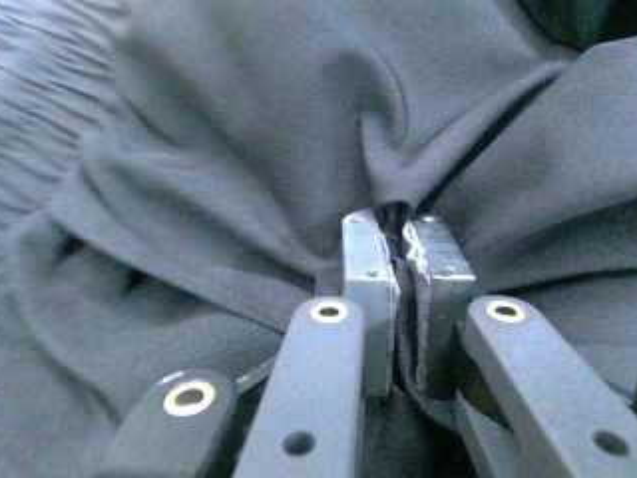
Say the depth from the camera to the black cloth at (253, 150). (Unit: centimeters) Roughly 12.9 cm from the viewpoint.
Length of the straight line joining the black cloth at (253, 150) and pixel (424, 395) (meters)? My estimate is 0.083 m.
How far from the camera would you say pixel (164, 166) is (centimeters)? 13.8 cm, roughly.
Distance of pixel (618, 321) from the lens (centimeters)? About 8.2 cm from the camera.
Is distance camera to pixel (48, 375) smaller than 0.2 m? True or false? true
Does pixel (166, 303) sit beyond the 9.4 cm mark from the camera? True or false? true
